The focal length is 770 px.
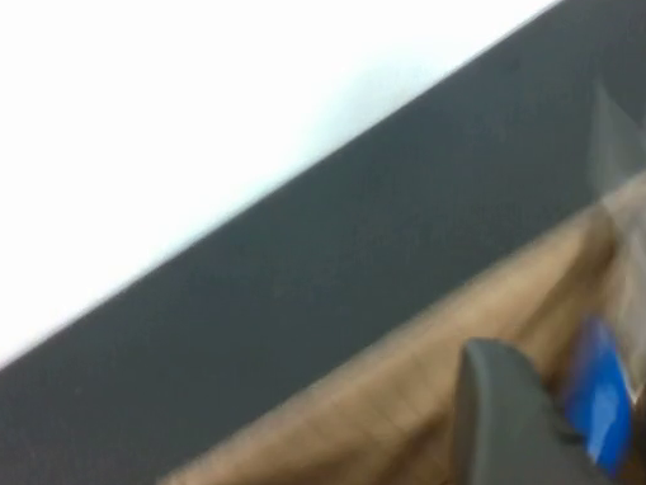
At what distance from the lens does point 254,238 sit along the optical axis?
13.80 inches

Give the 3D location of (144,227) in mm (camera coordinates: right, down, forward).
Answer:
(-82, -7, 348)

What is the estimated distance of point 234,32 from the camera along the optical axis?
30.1 cm

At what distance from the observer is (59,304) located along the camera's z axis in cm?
35.3

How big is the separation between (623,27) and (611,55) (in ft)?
0.048

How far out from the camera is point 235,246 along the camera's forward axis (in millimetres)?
352

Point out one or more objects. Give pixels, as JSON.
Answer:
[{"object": "blue handle", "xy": [599, 408]}]

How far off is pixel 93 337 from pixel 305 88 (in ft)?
0.493

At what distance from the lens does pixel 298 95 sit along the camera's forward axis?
0.340 metres

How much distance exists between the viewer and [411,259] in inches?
12.66

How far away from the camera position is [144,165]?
1.068 ft

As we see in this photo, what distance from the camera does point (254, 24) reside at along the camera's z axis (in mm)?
303

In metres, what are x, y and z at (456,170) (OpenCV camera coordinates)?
(0.057, -0.031, 0.332)

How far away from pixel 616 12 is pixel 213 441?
0.250 metres

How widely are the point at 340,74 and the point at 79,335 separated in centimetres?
17.1
